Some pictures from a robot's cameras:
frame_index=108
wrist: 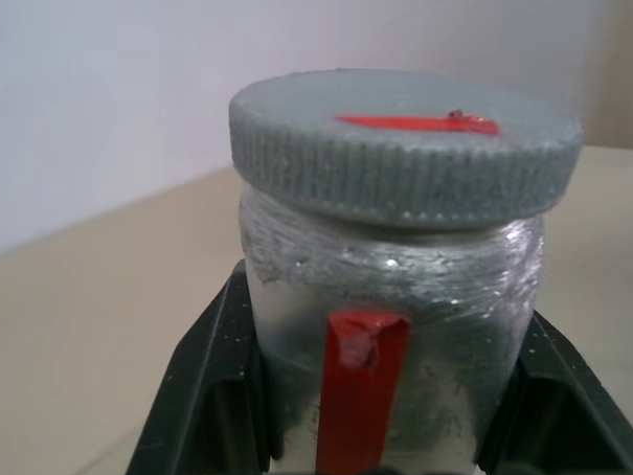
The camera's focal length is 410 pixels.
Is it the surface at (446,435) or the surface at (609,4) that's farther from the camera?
the surface at (609,4)
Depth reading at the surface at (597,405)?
5.7 cm
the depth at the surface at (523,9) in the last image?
81.6 cm
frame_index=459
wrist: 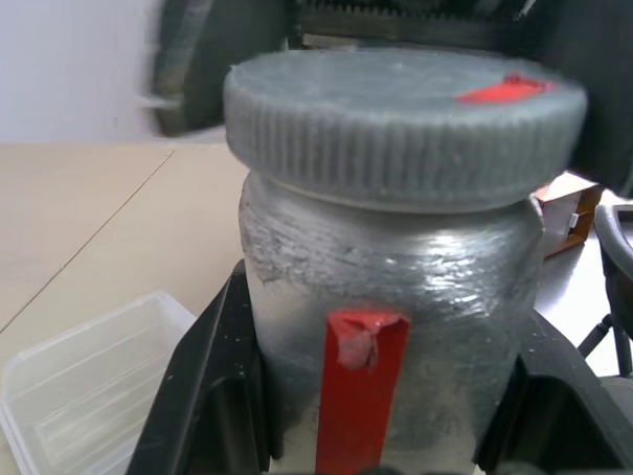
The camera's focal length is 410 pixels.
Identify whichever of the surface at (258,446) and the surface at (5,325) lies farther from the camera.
the surface at (5,325)
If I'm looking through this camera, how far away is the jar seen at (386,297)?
5.3 cm
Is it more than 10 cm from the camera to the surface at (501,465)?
nope
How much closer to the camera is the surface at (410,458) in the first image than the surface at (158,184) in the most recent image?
49.3 cm
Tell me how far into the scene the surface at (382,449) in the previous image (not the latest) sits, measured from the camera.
6.0 cm
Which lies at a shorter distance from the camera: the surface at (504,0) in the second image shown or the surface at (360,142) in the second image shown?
the surface at (360,142) in the second image shown
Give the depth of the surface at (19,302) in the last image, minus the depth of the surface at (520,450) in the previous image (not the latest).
28.3 cm
